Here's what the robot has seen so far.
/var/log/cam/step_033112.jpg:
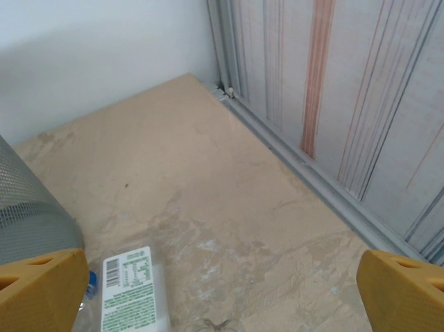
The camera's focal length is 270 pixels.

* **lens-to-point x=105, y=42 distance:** 522 mm.
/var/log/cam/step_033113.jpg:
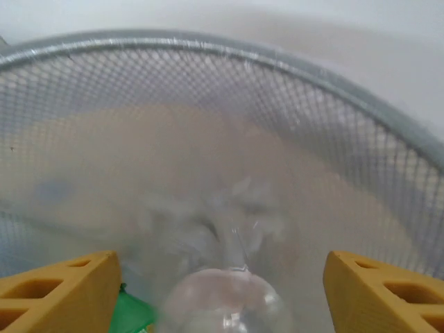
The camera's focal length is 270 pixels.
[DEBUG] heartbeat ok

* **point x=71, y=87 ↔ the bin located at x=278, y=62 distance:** 85 mm.
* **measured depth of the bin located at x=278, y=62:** 101 mm.
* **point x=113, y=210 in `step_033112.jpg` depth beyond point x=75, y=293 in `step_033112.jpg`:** 305 mm.
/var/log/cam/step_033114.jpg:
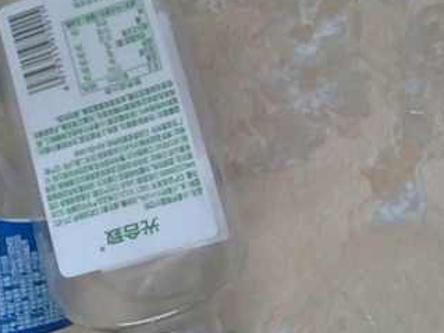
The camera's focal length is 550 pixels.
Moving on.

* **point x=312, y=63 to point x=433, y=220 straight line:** 72 mm.
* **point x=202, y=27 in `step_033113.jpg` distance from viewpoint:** 347 mm.
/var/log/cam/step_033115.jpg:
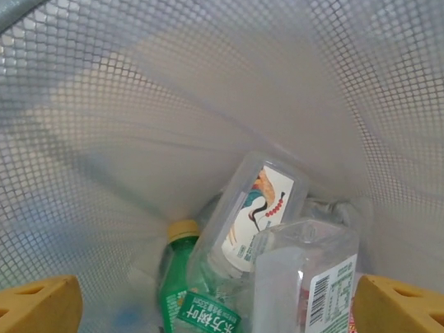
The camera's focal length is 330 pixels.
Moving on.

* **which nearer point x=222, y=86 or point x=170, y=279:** Point x=222, y=86.
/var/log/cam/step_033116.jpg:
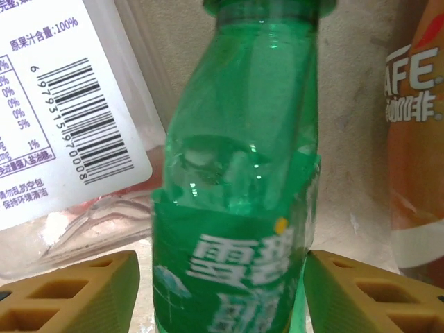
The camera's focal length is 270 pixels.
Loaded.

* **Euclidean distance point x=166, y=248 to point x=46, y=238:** 83 mm.
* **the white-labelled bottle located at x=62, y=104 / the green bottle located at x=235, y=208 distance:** 47 mm.
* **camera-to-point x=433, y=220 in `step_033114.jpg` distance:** 203 mm.
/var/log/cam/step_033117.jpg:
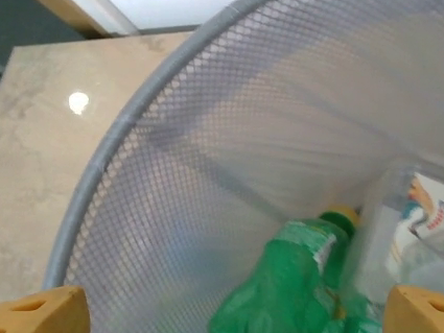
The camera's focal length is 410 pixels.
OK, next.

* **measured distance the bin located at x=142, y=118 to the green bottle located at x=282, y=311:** 123 mm.
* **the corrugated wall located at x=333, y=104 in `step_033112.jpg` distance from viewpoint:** 358 mm.
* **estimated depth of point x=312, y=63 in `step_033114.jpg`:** 210 mm.
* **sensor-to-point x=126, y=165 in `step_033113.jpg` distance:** 166 mm.
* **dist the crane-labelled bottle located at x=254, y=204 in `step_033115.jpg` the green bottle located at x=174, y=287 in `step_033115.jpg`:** 92 mm.
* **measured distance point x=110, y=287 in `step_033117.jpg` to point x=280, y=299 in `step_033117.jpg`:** 93 mm.
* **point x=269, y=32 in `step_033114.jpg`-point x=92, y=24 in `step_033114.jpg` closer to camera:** Point x=92, y=24 in `step_033114.jpg`.
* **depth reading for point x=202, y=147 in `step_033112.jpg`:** 453 mm.
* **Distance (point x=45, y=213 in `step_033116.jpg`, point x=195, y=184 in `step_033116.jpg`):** 42 mm.
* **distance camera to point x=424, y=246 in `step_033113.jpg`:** 101 mm.
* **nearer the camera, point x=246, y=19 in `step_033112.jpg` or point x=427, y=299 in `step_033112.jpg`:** Point x=427, y=299 in `step_033112.jpg`.
